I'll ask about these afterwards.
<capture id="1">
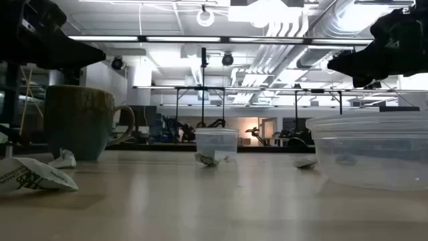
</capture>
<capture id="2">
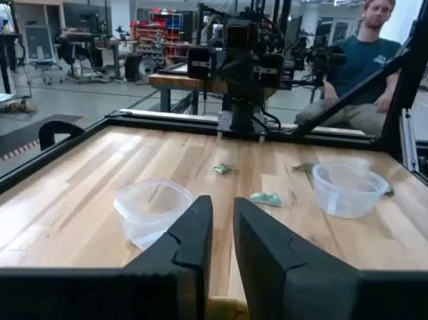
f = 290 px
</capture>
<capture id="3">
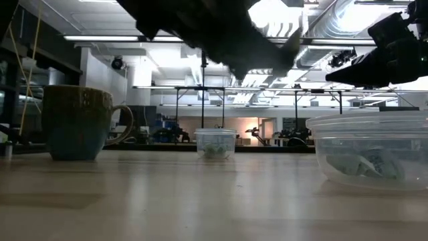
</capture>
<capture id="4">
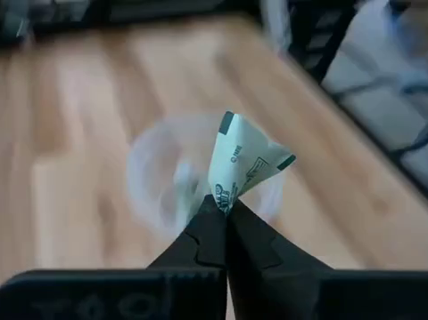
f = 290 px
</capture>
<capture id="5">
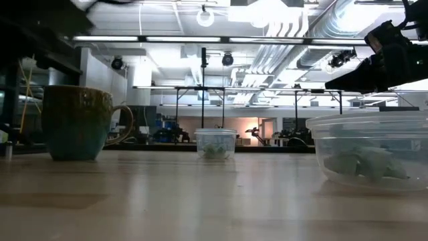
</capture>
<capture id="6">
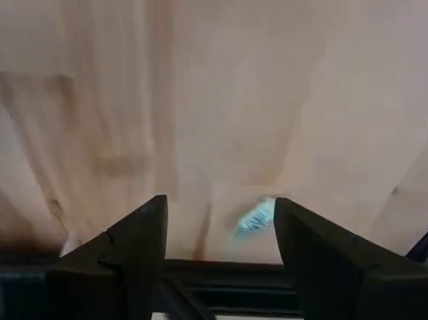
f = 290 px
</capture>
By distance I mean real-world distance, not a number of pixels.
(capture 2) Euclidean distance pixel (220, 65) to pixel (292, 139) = 12 inches.
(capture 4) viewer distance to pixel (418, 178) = 11 inches.
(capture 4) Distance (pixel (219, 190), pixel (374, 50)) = 93 inches.
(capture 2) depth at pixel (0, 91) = 158 inches.
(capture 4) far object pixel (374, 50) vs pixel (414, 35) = Pixel (374, 50).
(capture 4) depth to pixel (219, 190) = 4 inches.
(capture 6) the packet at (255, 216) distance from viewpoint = 9 inches.
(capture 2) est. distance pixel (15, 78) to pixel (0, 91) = 26 inches.
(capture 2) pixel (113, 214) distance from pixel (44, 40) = 192 inches.
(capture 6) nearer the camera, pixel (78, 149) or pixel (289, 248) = Pixel (289, 248).
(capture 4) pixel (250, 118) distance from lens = 12 inches.
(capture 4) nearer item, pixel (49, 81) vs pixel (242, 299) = Pixel (242, 299).
